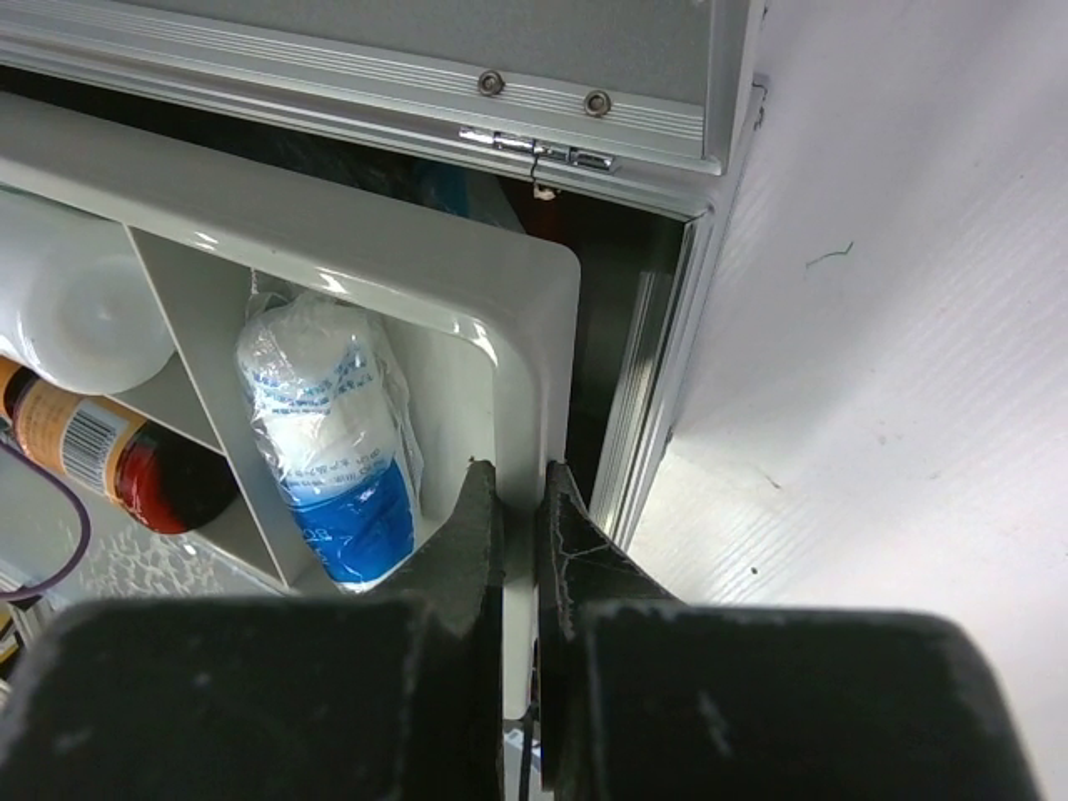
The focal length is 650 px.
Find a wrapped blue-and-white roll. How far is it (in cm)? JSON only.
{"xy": [327, 434], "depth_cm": 15.4}
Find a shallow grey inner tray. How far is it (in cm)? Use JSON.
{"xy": [538, 336], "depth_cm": 10.0}
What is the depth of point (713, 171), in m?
0.117
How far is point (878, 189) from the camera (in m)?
0.213
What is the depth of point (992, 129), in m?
0.192
